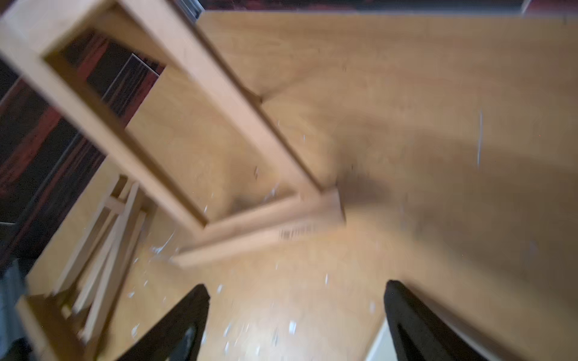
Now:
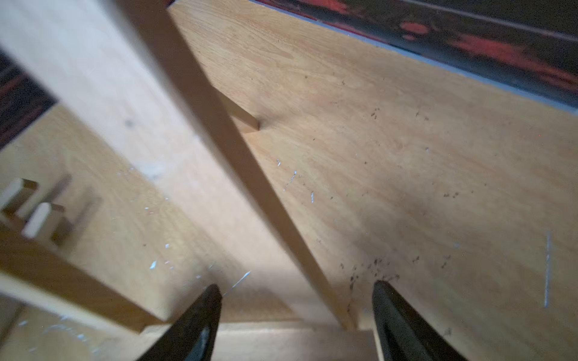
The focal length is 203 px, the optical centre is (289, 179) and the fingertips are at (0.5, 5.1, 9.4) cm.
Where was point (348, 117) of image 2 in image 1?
[325, 75]
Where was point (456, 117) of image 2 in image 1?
[408, 48]
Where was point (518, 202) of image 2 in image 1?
[457, 98]
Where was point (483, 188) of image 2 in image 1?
[429, 95]
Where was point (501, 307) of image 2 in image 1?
[445, 172]
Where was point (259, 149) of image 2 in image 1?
[264, 116]
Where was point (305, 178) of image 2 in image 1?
[298, 127]
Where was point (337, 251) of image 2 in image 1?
[324, 168]
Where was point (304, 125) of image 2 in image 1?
[294, 91]
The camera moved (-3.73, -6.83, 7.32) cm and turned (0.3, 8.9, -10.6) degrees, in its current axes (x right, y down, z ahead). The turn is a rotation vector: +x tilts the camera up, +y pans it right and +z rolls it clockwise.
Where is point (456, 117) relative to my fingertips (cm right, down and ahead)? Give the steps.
Same point in image 1: (408, 48)
Lens distortion: small
Corrected for the turn = (408, 48) rotated by (-0.3, -8.9, 10.6) degrees = (388, 79)
Shift in x = 388 - 456 = -68 px
Pixels from centre = 388 - 289 = 99 px
Depth = (focal length * move right - pixels from centre * move ahead) / shift = (203 * (-3.73) - 99 * 7.32) / (-68) = (-757.19 - 724.68) / (-68) = -1481.87 / (-68) = 21.8 cm
Right of the camera ≈ 18.0 cm
Down from the camera ≈ -6.2 cm
Offset = (right, down, depth) - fingertips = (18.0, -6.2, 21.8) - (0.5, 5.1, 9.4) = (17.5, -11.3, 12.4) cm
Between the fingers? no
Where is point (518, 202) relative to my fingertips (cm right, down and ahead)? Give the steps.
Same point in image 1: (457, 98)
Lens distortion: small
Corrected for the turn = (457, 98) rotated by (-0.3, -8.9, 10.6) degrees = (420, 134)
Shift in x = 420 - 518 = -98 px
Pixels from centre = 420 - 289 = 131 px
Depth = (focal length * move right - pixels from centre * move ahead) / shift = (203 * (-3.73) - 131 * 7.32) / (-98) = (-757.19 - 958.92) / (-98) = -1716.11 / (-98) = 17.5 cm
Right of the camera ≈ 19.9 cm
Down from the camera ≈ 1.9 cm
Offset = (right, down, depth) - fingertips = (19.9, 1.9, 17.5) - (0.5, 5.1, 9.4) = (19.4, -3.2, 8.1) cm
Between the fingers? no
